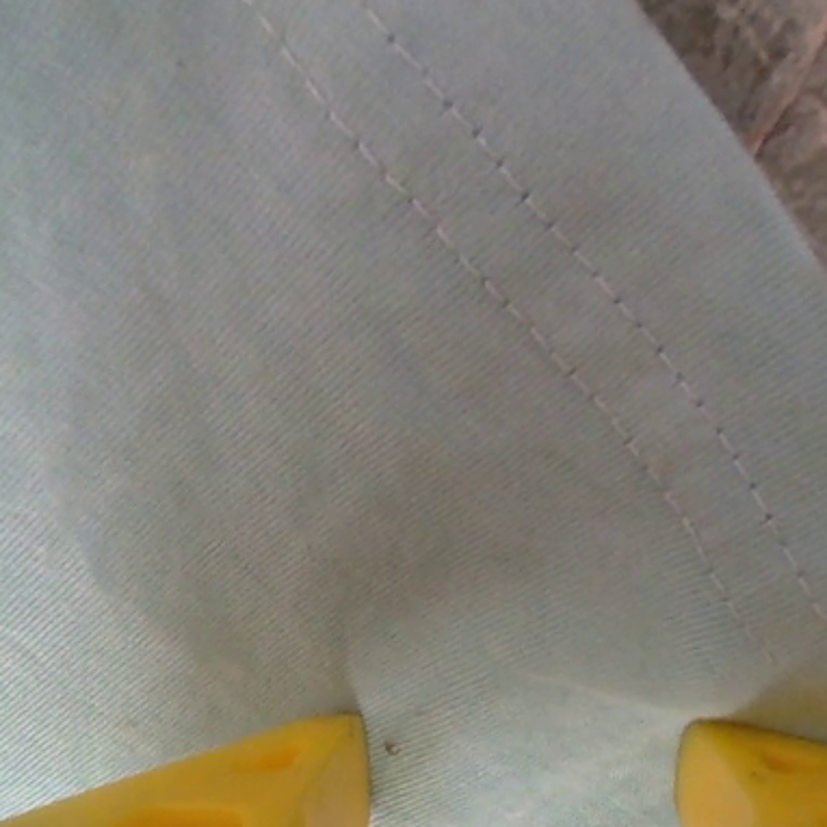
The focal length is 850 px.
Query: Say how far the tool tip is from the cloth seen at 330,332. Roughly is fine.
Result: roughly 5 cm
